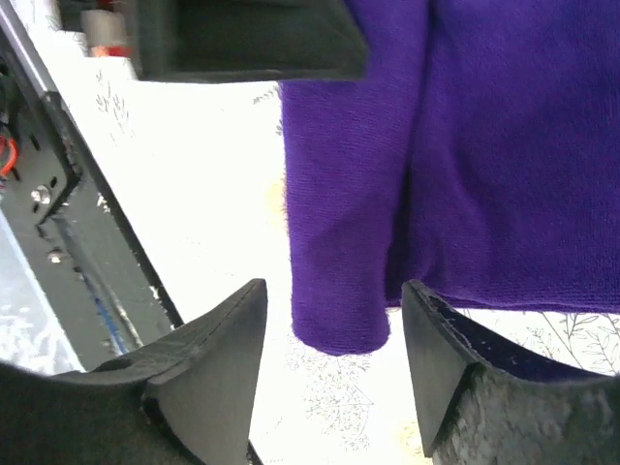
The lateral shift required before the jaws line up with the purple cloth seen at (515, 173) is 7.0 cm right.
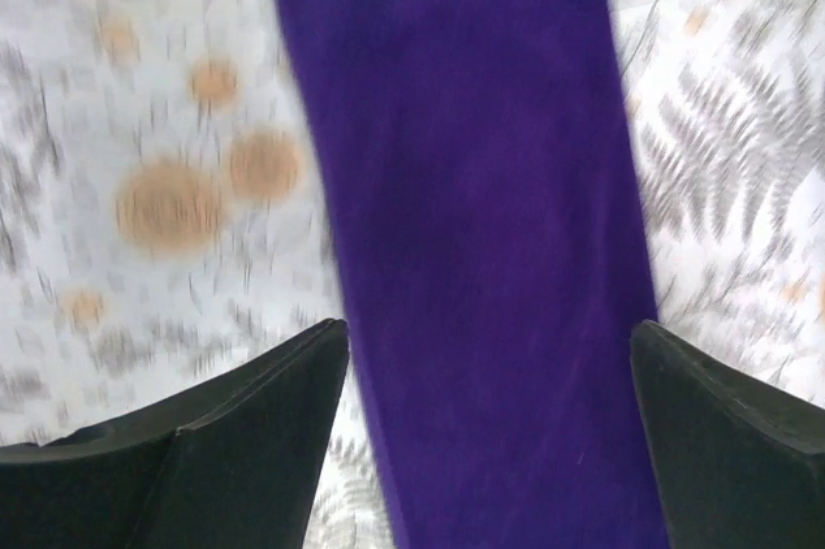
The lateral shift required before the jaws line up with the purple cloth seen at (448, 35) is 2.0 cm left.
